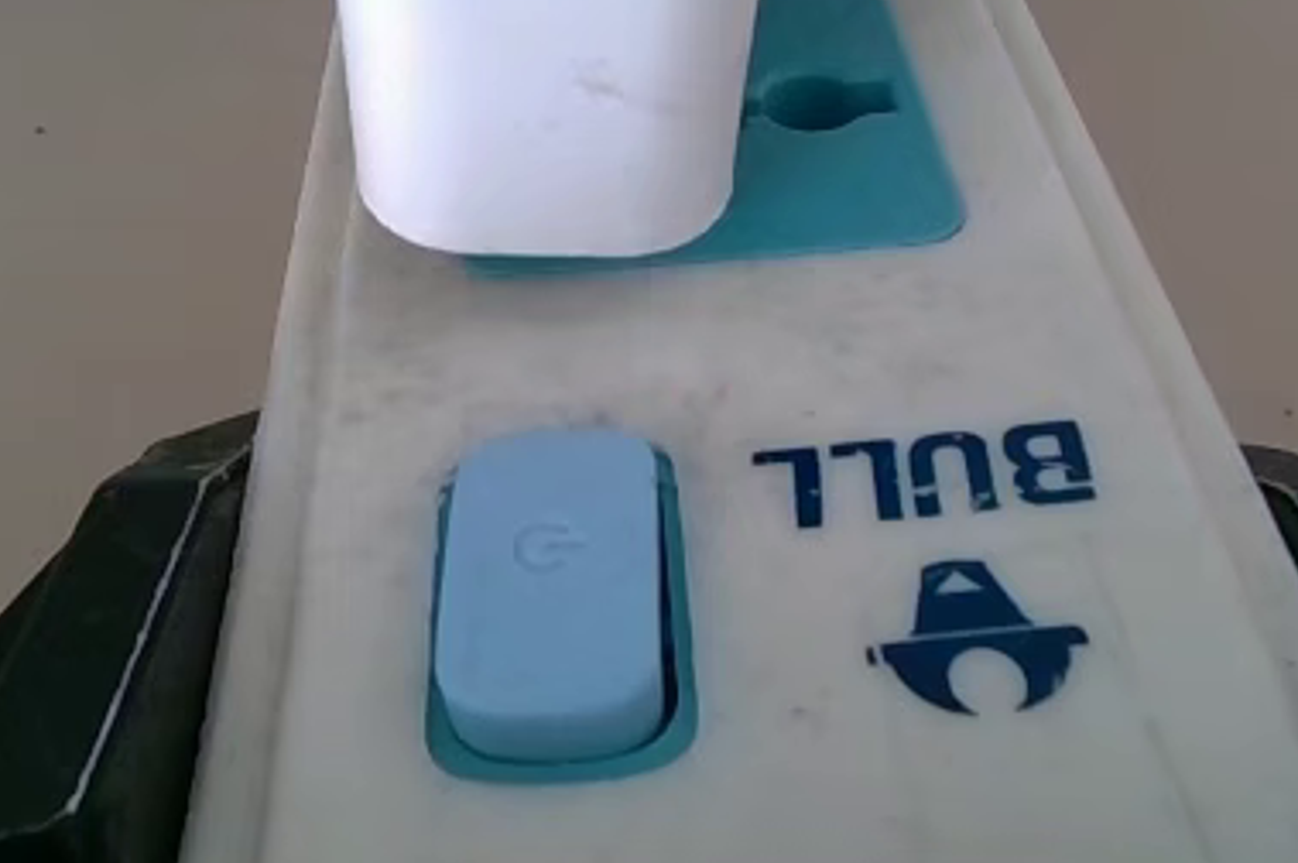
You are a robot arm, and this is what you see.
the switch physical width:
0.012 meters
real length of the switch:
0.018 meters
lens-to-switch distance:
0.067 meters
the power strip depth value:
0.073 meters
